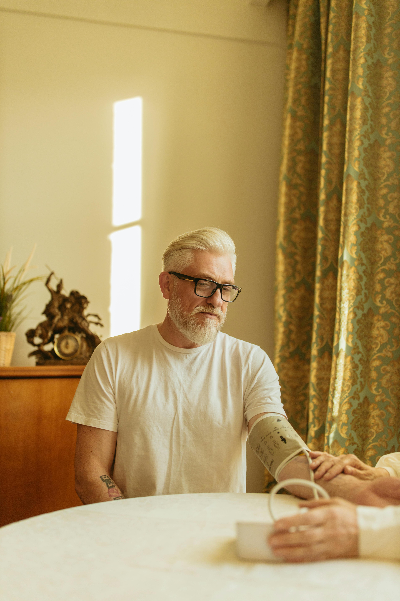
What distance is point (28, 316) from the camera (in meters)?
2.74

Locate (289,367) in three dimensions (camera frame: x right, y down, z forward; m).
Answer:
(0.53, 0.40, 2.79)

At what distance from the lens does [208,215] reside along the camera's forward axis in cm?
308

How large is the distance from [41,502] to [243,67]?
289cm

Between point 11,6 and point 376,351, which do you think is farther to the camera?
point 11,6

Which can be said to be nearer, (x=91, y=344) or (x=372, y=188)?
(x=372, y=188)

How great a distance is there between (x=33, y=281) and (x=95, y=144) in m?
0.94

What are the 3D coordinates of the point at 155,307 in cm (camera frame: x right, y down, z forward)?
(-28, 5, 294)

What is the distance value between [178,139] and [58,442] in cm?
199

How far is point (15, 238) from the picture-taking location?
2.78m

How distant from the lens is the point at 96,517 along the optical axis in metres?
0.99

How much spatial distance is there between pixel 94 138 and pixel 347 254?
5.73 ft

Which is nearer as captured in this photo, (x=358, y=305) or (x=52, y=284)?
(x=358, y=305)

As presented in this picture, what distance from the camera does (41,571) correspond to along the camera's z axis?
75 cm

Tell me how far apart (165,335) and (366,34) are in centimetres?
162

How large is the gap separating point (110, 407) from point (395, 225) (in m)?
1.39

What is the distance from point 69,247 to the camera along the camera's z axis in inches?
112

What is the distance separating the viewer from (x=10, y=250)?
2625 mm

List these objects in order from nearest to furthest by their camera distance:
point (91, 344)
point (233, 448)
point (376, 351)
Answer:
point (233, 448) → point (376, 351) → point (91, 344)

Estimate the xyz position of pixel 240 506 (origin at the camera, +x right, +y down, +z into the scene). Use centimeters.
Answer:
(10, 48, 109)

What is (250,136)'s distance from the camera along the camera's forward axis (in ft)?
10.4

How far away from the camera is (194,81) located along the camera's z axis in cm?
309

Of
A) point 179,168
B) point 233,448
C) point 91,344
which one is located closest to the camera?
point 233,448
